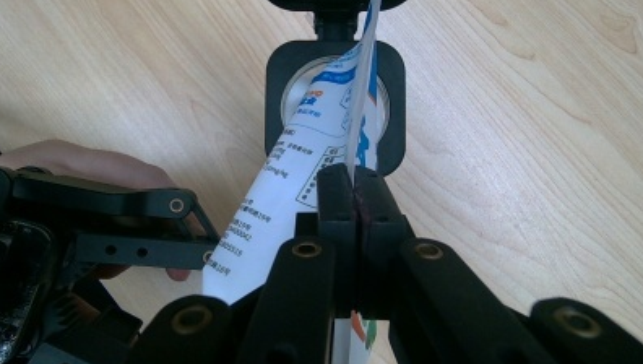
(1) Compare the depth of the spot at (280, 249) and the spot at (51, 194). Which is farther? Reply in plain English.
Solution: Of the pair the spot at (280, 249) and the spot at (51, 194), the one farther out is the spot at (51, 194).
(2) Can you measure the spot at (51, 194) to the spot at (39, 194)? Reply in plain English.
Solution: The real-world distance between the spot at (51, 194) and the spot at (39, 194) is approximately 0.4 centimetres.
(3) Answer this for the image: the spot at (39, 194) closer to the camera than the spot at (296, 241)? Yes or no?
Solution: No
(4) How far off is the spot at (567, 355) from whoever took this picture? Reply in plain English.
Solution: The spot at (567, 355) has a depth from the camera of 5.3 centimetres.
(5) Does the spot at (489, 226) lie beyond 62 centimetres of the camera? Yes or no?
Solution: No
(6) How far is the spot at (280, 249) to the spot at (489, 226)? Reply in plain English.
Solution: As the crow flies, the spot at (280, 249) to the spot at (489, 226) is 23.2 centimetres.
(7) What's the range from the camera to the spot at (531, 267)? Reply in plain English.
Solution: By my estimate, the spot at (531, 267) is 26.2 centimetres from the camera.
